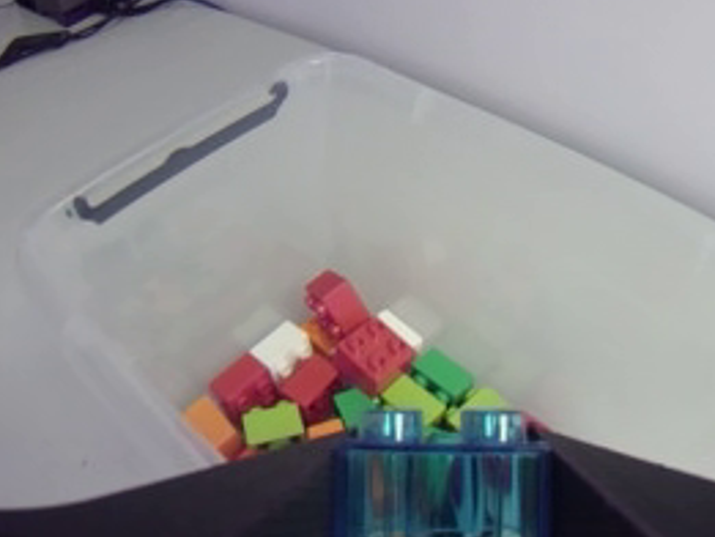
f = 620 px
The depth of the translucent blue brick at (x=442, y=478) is 8.8cm.
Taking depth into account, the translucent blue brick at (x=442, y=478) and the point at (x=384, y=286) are 27.3cm apart.
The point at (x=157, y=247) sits 29.0cm from the camera.
